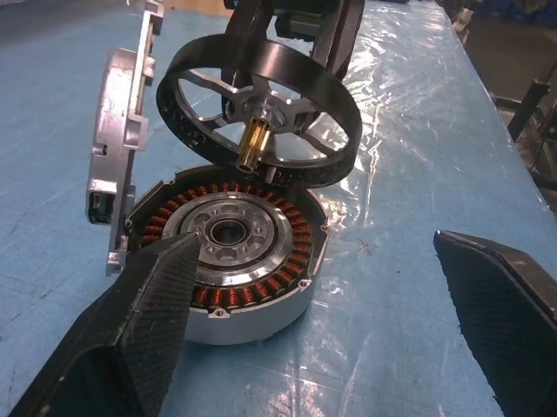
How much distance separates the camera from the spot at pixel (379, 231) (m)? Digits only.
0.202
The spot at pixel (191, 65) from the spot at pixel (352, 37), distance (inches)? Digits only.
2.9
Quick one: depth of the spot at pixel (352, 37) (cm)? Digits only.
14.8
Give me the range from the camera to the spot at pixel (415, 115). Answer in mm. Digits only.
326
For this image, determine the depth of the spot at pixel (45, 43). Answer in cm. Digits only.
42.6
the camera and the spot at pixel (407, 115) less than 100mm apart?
No
